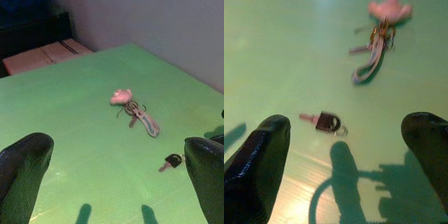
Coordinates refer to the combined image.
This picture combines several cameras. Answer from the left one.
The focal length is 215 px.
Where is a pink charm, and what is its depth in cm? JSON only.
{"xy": [120, 96], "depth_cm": 41.4}
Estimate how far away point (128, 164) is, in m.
0.321
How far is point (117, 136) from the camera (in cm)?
36.1
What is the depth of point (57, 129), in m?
0.381
